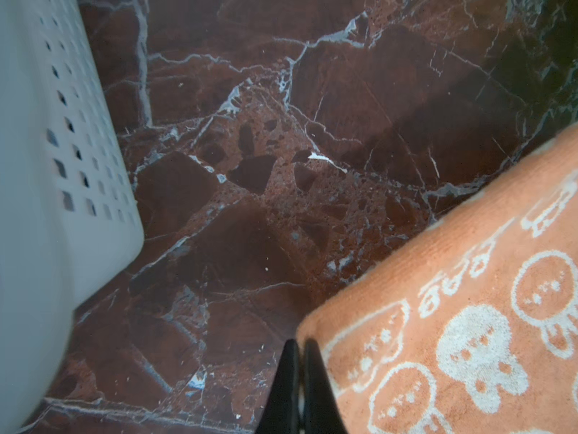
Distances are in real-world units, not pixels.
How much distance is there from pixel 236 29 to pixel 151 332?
19.0 cm

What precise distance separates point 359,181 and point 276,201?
56mm

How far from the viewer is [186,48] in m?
0.164

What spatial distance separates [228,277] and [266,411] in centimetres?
10.2

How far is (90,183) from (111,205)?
17 mm

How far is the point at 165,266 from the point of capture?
16.1 cm

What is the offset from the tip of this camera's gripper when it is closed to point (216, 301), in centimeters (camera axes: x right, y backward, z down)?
(-5.1, -6.5, 0.0)

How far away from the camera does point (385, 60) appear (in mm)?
161

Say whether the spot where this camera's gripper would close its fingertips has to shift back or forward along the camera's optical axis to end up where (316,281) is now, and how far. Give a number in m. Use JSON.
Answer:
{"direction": "forward", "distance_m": 0.064}

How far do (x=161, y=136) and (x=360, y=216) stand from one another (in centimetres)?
13.8

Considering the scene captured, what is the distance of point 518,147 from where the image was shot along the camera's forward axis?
0.158 meters

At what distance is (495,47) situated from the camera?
16.0 centimetres

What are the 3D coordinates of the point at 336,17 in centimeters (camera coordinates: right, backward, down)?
(3.3, -16.2, -12.6)

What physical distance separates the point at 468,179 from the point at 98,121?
0.731ft

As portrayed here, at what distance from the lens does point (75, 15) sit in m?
0.154

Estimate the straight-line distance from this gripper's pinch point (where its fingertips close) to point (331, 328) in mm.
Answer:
15

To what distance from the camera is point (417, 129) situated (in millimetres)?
159

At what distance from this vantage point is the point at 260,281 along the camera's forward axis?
0.522 ft

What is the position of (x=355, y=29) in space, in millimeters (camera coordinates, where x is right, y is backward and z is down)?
(46, -162, -119)

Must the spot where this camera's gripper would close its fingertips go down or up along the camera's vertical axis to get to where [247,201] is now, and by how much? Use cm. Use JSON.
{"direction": "up", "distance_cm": 5.9}

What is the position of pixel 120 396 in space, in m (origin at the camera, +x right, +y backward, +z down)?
(-0.104, -0.159, 0.104)

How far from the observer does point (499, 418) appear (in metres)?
0.140
